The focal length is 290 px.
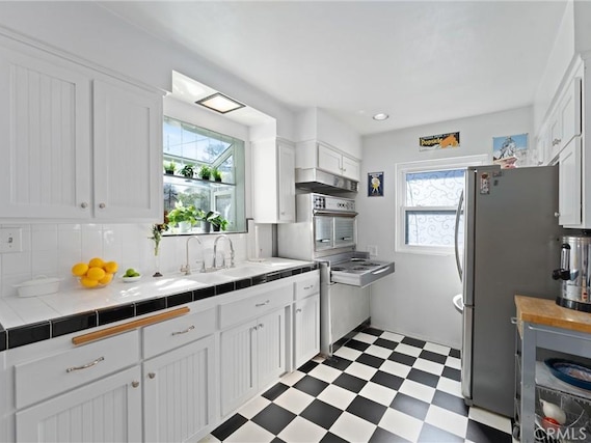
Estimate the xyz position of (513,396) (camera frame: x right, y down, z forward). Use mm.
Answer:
(1449, 1167, 1956)

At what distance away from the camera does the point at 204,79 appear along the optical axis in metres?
1.99

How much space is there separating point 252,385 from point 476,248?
1.85 m

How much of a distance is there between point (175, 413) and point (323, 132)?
254 cm

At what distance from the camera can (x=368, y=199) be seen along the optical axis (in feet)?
11.9

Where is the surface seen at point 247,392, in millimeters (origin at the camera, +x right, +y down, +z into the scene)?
(-331, 1181, 1982)

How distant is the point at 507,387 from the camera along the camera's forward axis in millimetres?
1981

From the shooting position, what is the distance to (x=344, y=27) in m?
1.64

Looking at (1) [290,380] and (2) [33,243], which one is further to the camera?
(1) [290,380]

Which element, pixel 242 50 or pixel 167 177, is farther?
pixel 167 177

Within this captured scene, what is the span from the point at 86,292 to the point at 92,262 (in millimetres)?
161

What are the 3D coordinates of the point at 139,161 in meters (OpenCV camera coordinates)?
(-0.91, -0.35, 1.66)

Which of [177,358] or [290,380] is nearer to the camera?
[177,358]

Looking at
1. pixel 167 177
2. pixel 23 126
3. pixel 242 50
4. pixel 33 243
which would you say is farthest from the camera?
pixel 167 177

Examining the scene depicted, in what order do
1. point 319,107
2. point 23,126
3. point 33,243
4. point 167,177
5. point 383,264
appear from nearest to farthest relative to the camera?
point 23,126 < point 33,243 < point 167,177 < point 319,107 < point 383,264

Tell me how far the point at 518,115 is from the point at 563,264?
1831mm

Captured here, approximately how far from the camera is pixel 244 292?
192 centimetres

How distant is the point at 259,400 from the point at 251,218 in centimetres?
154

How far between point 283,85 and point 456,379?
281 centimetres

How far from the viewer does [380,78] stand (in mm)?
2221

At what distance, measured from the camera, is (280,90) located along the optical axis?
2425mm

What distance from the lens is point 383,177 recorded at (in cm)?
354

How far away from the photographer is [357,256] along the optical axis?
11.7 feet
